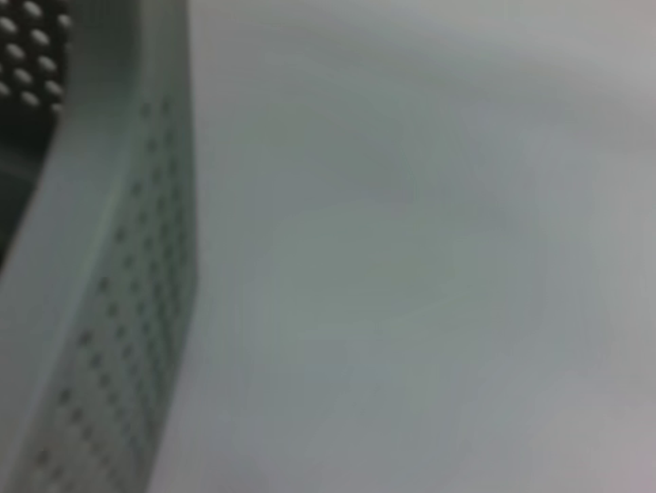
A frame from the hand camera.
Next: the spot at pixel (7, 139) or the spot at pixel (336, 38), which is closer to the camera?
The spot at pixel (7, 139).
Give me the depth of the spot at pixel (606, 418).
Approx. 10.3 in.
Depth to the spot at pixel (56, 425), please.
Approx. 4.9 in.
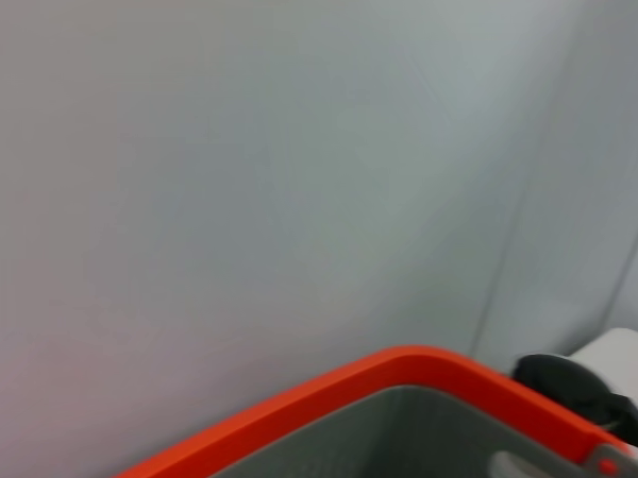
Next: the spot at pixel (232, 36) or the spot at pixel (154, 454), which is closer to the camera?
The spot at pixel (232, 36).
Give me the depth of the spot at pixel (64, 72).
Approx. 8.8 in.
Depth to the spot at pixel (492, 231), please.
Approx. 19.4 in.
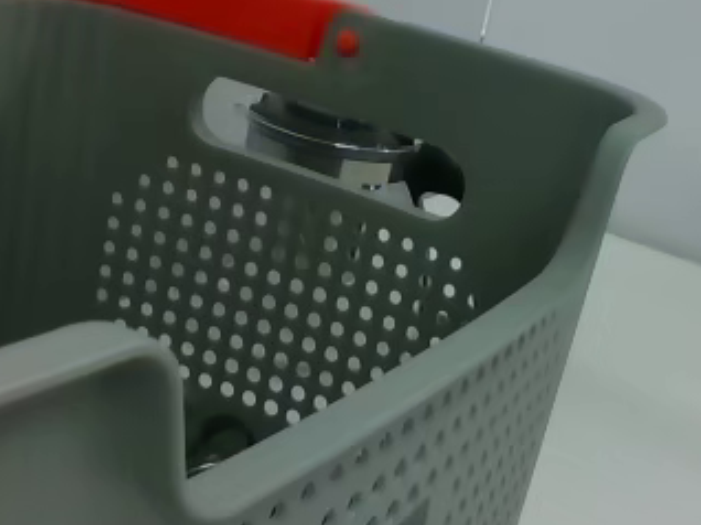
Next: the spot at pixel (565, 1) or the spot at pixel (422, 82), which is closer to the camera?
The spot at pixel (422, 82).
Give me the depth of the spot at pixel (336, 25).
Approx. 18.6 in.
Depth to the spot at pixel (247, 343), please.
Approx. 20.1 in.
